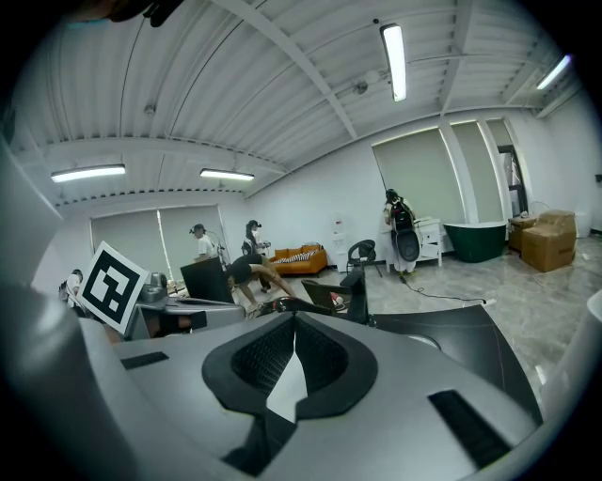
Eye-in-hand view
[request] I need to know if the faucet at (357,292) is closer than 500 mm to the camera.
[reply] yes
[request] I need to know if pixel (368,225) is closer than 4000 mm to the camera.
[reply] yes
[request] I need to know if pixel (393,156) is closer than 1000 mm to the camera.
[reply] no
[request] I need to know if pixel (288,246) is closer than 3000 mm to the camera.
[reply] no
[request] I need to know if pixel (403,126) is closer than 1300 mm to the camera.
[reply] no
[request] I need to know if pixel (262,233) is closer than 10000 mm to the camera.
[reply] yes
